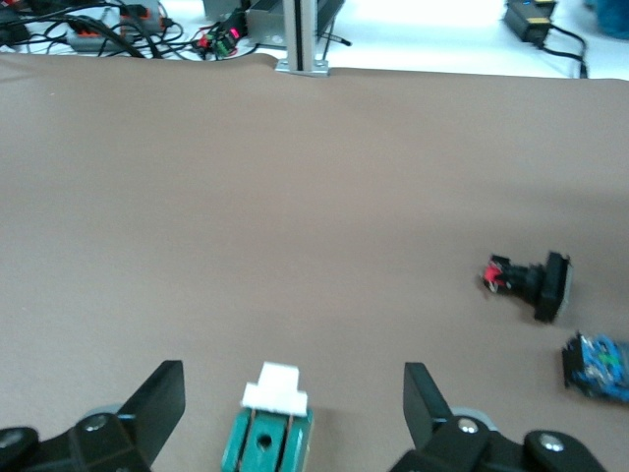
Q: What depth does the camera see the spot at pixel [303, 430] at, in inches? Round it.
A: 9
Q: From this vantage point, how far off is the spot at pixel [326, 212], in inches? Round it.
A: 15
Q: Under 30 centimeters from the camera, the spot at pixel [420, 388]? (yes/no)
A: Yes.
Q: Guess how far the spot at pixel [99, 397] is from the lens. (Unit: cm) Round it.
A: 27
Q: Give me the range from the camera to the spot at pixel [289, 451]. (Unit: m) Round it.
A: 0.21
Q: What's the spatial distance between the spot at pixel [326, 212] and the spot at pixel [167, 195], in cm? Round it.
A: 18
